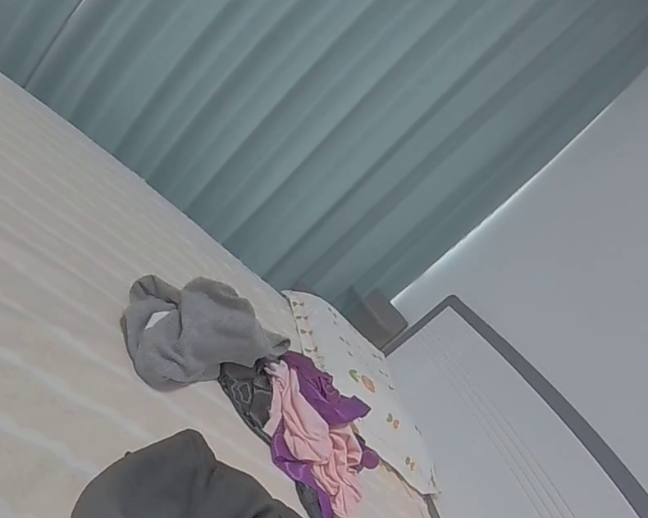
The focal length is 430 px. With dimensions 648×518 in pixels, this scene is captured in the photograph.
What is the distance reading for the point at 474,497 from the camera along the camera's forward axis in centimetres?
95.0

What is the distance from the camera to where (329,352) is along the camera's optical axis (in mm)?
1096

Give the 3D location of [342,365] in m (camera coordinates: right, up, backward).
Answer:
(0.049, -0.249, -1.016)

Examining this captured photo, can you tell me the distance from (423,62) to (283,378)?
147.0cm

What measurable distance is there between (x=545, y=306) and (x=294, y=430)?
3.422 ft

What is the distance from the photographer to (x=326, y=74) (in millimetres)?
1636

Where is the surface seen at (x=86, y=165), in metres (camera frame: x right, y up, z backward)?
(-0.561, 0.264, -0.974)

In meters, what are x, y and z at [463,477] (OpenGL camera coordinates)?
(0.391, -0.529, -1.019)

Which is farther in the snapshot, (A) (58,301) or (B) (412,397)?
(B) (412,397)

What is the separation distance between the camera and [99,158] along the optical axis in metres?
1.12

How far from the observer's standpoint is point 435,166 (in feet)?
6.03

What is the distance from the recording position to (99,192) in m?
0.88

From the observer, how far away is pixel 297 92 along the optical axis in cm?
163.6

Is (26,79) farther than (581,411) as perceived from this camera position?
Yes

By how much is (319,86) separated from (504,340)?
1.08m

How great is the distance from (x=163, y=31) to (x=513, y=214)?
1488mm

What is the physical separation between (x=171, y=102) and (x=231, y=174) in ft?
1.15

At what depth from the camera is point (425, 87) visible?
1724 mm

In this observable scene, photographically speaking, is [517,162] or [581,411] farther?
[517,162]

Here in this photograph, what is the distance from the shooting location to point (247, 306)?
0.59 m

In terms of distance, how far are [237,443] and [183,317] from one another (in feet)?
0.61

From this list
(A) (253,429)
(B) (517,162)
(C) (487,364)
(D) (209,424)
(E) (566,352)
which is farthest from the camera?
(B) (517,162)

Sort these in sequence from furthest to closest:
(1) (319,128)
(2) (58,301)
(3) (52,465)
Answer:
(1) (319,128) > (2) (58,301) > (3) (52,465)
